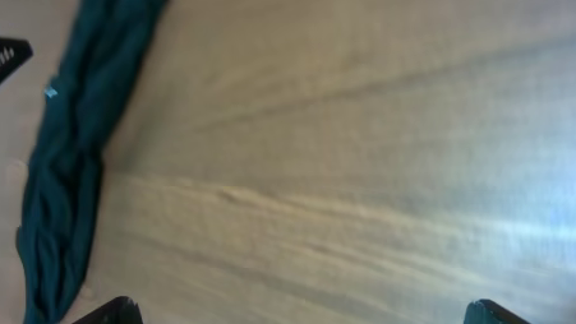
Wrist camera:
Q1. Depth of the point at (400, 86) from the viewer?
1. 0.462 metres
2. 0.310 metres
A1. 2

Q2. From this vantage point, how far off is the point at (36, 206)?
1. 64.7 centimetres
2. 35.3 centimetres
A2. 1

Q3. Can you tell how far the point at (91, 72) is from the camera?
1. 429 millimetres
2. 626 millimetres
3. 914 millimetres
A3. 2

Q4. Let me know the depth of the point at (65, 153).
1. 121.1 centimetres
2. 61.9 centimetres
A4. 2

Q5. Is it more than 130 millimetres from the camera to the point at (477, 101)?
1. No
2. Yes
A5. 2

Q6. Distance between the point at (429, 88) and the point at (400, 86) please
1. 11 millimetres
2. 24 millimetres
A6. 2

